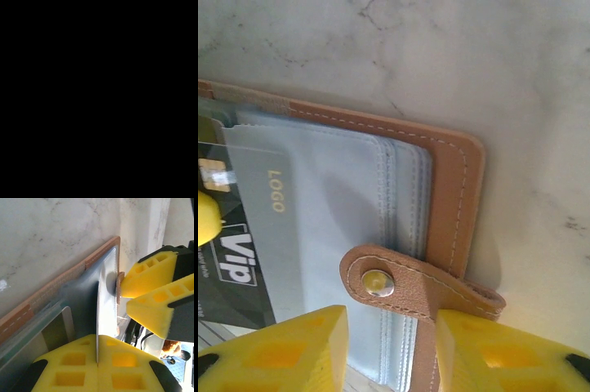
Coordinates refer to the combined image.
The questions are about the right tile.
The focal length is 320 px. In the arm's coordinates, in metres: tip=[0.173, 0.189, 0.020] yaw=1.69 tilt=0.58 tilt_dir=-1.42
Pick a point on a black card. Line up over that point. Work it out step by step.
Black card: at (228, 253)
Spot straight below the gripper: (397, 318)
Error right in the image ~ -0.067 m
Error up in the image ~ 0.003 m
Image right, in the arm's axes = (cos(yaw), sin(yaw)) = (cos(1.69), sin(1.69)) = (-0.119, 0.993)
Image up, in the arm's axes = (-sin(yaw), cos(yaw)) = (-0.993, -0.119)
Move = error right * image right + error up * image up = -0.067 * (-0.119, 0.993) + 0.003 * (-0.993, -0.119) = (0.005, -0.067) m
New position = tip + move = (0.173, 0.189) + (0.005, -0.067) = (0.178, 0.122) m
Distance to move = sqrt(0.005**2 + (-0.067)**2) = 0.067 m
Lined up before the move (within 0.02 m)? 0.067 >= 0.02, so no
